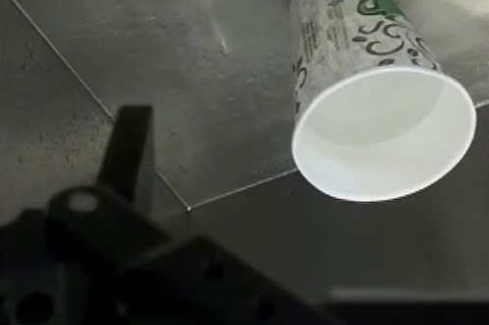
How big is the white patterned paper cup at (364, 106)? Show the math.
Real span ≈ 12.1 cm
Opposite edges: (290, 7), (425, 187)
Span in the image = √((425 − 290)² + (187 − 7)²) = 225 px
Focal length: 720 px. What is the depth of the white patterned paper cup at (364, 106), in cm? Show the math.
Depth = focal length × real span / span in the image = 720 × 12.1 / 225 = 38.7 cm
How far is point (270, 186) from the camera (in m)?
0.515
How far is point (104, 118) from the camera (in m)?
0.470
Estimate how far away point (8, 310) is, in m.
0.111
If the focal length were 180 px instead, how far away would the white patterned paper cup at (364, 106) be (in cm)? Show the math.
Depth = focal length × real span / span in the image = 180 × 12.1 / 225 = 9.7 cm
